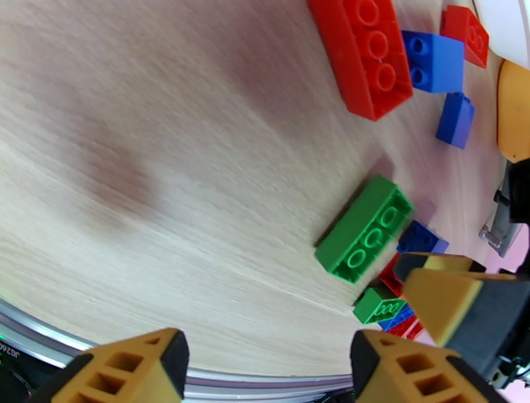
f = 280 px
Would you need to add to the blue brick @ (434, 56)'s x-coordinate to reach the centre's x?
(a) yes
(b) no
(b) no
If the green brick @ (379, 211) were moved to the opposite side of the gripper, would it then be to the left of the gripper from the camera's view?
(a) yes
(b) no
(a) yes
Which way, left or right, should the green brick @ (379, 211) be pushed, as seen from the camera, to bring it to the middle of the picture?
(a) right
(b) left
(b) left
